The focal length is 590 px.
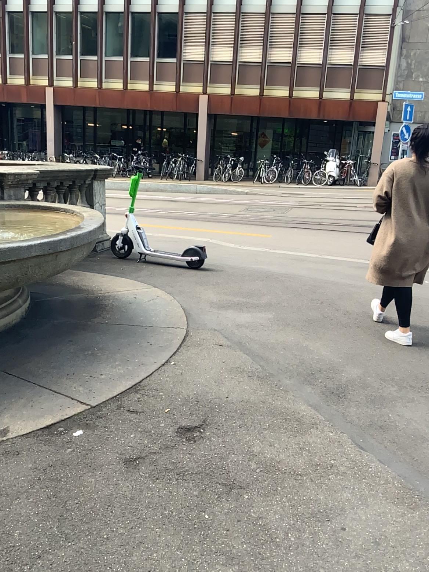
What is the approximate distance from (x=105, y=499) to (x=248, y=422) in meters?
0.99

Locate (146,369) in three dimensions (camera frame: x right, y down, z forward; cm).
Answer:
(-43, 54, 374)

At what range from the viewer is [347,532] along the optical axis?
2.28 metres

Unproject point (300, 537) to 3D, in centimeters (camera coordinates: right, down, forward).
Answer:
(33, 97, 223)

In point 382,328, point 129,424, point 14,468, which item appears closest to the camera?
point 14,468

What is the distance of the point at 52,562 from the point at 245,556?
0.68 meters

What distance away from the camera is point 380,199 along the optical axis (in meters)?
4.49

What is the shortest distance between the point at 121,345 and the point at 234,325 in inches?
39.5

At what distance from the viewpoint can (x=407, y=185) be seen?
4346mm

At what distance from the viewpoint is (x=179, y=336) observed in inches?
172

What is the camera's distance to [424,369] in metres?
4.05

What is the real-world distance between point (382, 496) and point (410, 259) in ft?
7.60

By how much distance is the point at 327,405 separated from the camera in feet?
11.2

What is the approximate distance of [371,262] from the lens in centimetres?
455

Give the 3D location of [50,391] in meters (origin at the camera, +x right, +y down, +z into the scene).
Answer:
(-0.94, 0.61, 3.35)

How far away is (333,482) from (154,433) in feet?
3.05

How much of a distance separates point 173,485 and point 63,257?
1985 millimetres

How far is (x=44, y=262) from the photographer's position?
151 inches

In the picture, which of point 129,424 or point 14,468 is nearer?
point 14,468

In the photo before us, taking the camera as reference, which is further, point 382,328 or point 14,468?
point 382,328

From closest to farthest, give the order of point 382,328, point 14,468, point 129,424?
point 14,468 < point 129,424 < point 382,328

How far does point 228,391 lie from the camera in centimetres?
353
